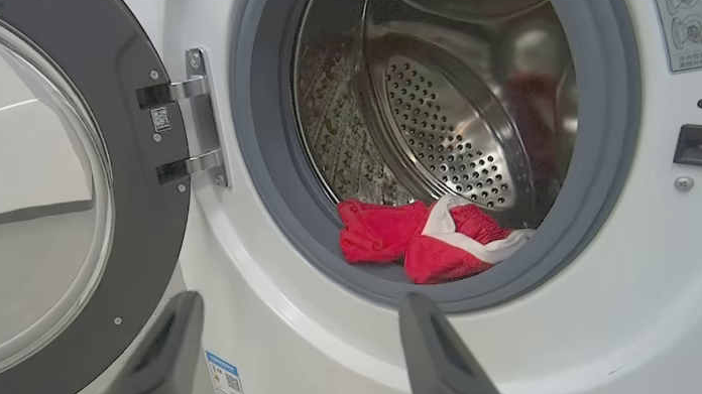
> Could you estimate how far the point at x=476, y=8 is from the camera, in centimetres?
approximately 68.0 cm
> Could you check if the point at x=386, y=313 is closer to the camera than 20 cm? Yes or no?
no
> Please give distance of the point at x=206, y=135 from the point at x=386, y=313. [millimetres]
approximately 252 mm
